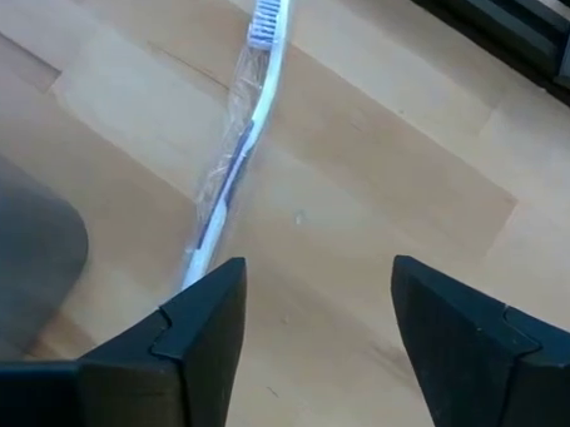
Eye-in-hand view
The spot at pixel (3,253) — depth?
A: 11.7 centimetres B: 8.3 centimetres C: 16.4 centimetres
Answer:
A: 11.7 centimetres
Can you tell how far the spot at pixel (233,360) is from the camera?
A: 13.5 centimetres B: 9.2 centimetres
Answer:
B: 9.2 centimetres
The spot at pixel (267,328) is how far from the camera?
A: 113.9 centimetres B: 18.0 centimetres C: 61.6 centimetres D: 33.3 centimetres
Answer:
B: 18.0 centimetres
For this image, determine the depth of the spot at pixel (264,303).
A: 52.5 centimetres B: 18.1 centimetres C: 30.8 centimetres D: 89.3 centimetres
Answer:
B: 18.1 centimetres
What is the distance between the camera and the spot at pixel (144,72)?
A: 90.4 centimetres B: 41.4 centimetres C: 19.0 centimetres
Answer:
C: 19.0 centimetres
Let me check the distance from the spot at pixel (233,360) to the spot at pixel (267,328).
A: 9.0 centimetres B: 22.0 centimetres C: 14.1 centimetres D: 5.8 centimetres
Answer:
A: 9.0 centimetres
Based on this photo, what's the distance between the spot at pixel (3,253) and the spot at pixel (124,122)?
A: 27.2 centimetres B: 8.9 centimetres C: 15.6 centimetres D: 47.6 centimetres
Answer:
B: 8.9 centimetres
